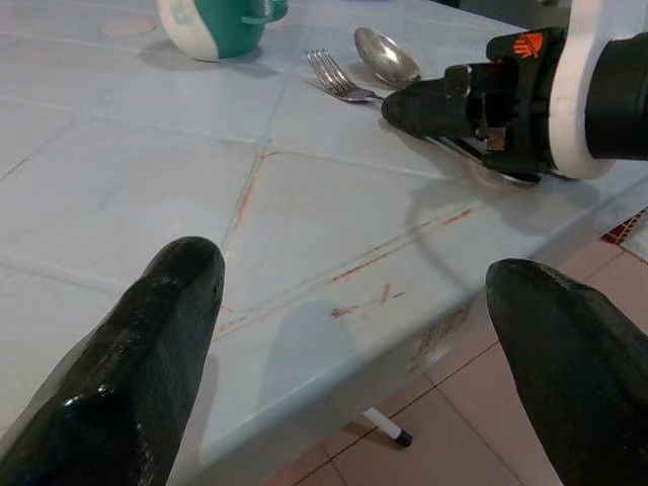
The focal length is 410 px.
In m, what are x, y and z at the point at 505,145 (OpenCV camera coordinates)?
(0.080, -0.045, 0.186)

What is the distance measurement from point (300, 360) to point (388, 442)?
803mm

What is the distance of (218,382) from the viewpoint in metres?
0.120

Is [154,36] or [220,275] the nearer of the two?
[220,275]

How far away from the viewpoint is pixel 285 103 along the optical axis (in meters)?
0.257

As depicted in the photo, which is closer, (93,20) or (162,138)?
(162,138)

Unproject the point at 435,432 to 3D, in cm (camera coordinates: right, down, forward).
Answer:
(21.8, 38.7, 83.9)

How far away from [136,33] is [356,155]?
0.256 m

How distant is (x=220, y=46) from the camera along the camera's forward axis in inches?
11.32

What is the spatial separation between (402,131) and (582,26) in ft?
0.345

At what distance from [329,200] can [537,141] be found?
0.304 feet

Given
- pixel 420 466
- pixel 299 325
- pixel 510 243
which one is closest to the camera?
pixel 299 325

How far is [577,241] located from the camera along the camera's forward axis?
0.646ft

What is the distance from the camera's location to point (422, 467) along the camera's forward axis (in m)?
0.806

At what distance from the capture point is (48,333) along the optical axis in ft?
0.417

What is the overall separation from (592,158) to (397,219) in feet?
0.270

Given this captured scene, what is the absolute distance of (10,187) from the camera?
0.180 metres

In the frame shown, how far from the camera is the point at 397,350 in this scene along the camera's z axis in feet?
0.462

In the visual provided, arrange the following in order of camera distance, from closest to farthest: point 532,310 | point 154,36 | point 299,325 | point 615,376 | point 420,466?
point 615,376
point 532,310
point 299,325
point 154,36
point 420,466

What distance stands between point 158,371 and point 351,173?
15.7cm

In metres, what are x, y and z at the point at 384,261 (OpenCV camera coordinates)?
(0.022, 0.007, 0.163)

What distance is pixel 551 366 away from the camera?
76mm

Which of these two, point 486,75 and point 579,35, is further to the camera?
point 486,75
